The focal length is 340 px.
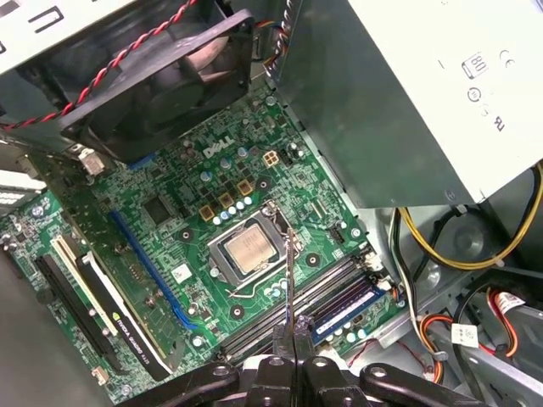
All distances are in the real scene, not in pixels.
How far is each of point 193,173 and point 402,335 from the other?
0.754 feet

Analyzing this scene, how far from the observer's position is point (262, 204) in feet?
0.909

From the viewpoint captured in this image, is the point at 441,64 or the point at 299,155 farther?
the point at 299,155

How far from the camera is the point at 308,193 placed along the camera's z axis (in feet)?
0.934

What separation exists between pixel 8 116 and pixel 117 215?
0.128m

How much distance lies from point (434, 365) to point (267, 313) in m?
0.140

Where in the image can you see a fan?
(161, 75)

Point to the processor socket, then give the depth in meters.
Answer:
(250,252), 0.272 meters

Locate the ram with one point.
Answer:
(288,279)

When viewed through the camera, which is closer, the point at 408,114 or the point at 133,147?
the point at 408,114

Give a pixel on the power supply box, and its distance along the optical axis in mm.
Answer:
(406,84), 145 mm

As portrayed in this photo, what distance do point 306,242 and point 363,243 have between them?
49 mm

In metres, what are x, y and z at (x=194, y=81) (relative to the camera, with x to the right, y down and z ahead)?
(-0.039, -0.064, 0.171)

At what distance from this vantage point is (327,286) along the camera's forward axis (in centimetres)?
28.0

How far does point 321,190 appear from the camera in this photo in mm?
286

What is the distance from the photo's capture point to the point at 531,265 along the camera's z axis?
0.286 metres

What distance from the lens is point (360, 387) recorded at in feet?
0.335

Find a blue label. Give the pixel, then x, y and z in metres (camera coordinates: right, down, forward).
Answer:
(348, 310), at (0.060, 0.082, 0.264)

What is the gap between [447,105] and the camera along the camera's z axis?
0.479 ft

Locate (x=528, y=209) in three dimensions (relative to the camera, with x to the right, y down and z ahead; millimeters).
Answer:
(183, 1, 237)

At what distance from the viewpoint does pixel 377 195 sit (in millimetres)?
239

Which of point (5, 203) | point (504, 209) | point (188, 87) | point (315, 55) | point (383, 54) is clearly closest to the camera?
point (383, 54)
